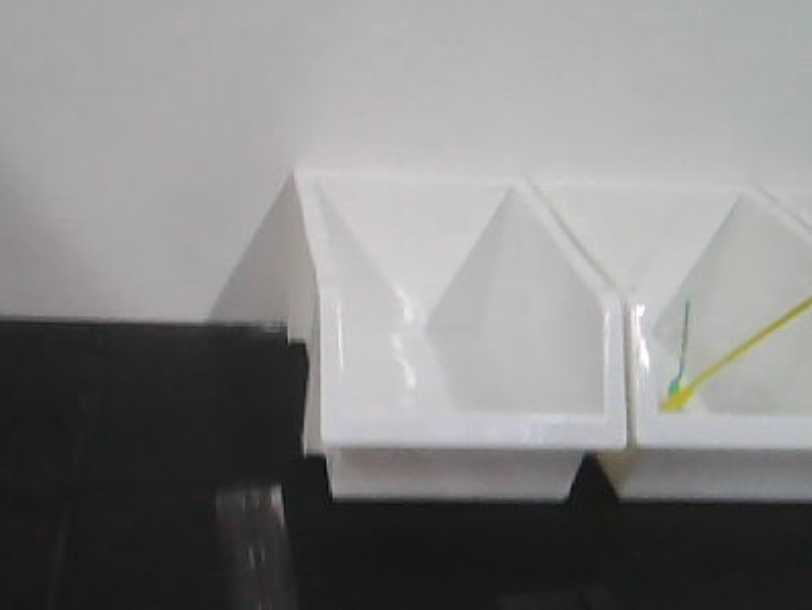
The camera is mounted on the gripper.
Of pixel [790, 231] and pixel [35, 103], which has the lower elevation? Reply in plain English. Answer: Pixel [790, 231] is lower.
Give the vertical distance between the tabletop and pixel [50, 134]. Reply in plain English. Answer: Its height is 13 centimeters.
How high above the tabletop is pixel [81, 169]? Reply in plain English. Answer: It's 10 centimeters up.
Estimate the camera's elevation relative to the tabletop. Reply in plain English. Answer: It's 32 centimeters up.
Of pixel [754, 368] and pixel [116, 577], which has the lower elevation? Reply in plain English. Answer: It's pixel [116, 577].
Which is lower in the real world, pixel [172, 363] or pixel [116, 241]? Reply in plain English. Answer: Pixel [172, 363] is lower.
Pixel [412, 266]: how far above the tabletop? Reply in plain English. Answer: Its height is 5 centimeters.
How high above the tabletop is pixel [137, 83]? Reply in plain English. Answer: It's 16 centimeters up.
